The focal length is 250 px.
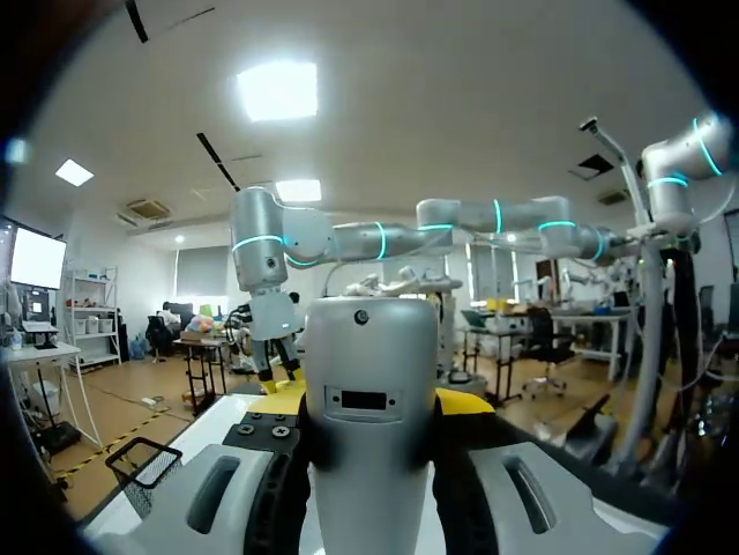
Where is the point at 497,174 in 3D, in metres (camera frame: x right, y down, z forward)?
(1.633, -1.509, 2.746)

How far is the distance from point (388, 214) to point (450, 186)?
1.30 m

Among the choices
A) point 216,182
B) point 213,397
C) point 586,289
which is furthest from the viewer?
point 586,289

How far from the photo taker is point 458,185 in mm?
3181

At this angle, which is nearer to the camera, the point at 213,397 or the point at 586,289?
the point at 213,397

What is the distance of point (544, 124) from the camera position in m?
1.60

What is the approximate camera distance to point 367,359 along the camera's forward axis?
7.4 centimetres

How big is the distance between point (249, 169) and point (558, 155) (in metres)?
3.74

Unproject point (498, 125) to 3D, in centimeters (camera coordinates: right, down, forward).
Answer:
(121.3, -159.0, 180.7)

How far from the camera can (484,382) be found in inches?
78.55

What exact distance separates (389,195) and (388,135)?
4.707 feet

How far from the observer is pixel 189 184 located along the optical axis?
2.33 metres

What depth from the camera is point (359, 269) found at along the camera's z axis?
5.36 meters

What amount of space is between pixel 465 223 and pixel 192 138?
8.379 ft

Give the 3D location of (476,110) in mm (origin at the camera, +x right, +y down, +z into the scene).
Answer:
(912, -1592, 1652)

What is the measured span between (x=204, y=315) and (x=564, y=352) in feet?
11.69

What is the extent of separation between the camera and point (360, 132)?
2054mm

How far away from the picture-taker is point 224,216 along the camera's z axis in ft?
11.64

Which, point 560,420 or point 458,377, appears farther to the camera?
point 458,377

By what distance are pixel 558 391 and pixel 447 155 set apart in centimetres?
290.8

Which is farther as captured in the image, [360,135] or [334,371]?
[360,135]

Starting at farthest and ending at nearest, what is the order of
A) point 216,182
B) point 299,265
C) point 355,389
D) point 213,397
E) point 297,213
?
point 216,182 > point 213,397 > point 299,265 > point 297,213 > point 355,389

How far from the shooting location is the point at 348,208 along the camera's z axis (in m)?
3.98
